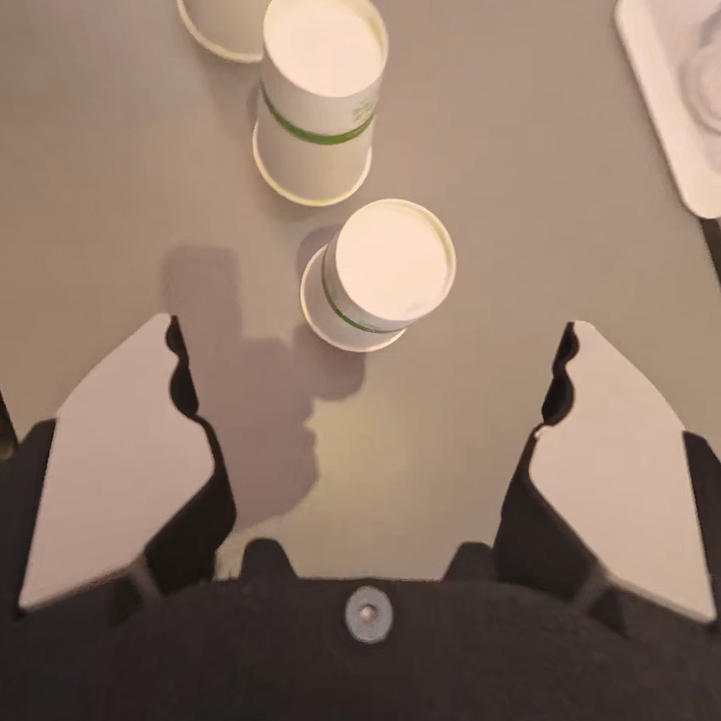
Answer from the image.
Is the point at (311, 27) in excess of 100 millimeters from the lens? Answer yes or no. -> Yes
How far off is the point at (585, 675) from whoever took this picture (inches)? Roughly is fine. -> Approximately 2 inches
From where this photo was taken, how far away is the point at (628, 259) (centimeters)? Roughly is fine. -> Approximately 35 centimeters
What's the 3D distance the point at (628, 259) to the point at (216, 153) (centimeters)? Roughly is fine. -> Approximately 36 centimeters
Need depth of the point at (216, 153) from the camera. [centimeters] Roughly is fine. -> Approximately 29 centimeters
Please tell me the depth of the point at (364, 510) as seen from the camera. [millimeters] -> Approximately 309 millimeters
